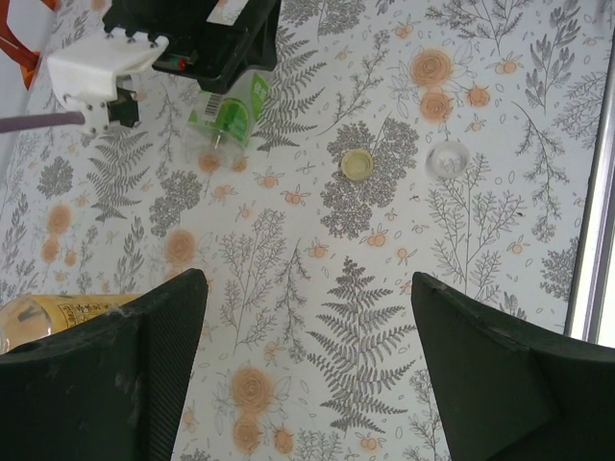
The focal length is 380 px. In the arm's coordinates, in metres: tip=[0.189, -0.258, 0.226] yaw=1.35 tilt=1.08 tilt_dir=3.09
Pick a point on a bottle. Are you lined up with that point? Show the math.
Bottle: pixel (221, 124)
Where the gripper would land, going straight down: (382, 292)
Error right in the picture ≈ -0.142 m
Error up in the picture ≈ 0.163 m
Picture right, in the arm's axes = (cos(yaw), sin(yaw)) = (cos(1.35), sin(1.35)) = (0.219, 0.976)
Picture up, in the arm's axes = (-sin(yaw), cos(yaw)) = (-0.976, 0.219)
Move = error right × picture right + error up × picture up = -0.142 × (0.219, 0.976) + 0.163 × (-0.976, 0.219) = (-0.190, -0.103) m
Goal = tip + move = (0.189, -0.258) + (-0.190, -0.103) = (-0.001, -0.361) m
Distance to move = √((-0.190)² + (-0.103)²) = 0.216 m
Lined up (within 0.02 m)? 0.216 ≥ 0.02, so no
